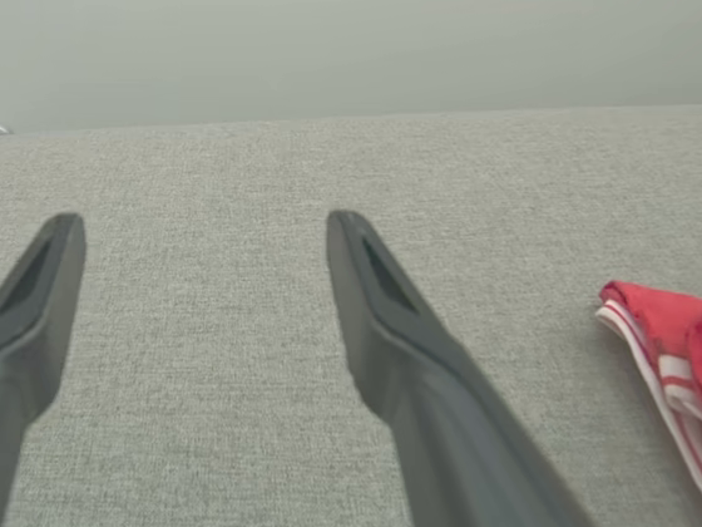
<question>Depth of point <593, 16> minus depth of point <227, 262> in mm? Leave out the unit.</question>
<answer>346</answer>
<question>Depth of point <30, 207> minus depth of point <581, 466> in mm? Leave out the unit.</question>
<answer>91</answer>
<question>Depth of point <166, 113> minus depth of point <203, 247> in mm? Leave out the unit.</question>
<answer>358</answer>
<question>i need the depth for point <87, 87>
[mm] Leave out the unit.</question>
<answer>629</answer>
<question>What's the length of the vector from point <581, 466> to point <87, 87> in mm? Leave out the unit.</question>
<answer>597</answer>
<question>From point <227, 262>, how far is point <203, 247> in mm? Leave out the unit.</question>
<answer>18</answer>
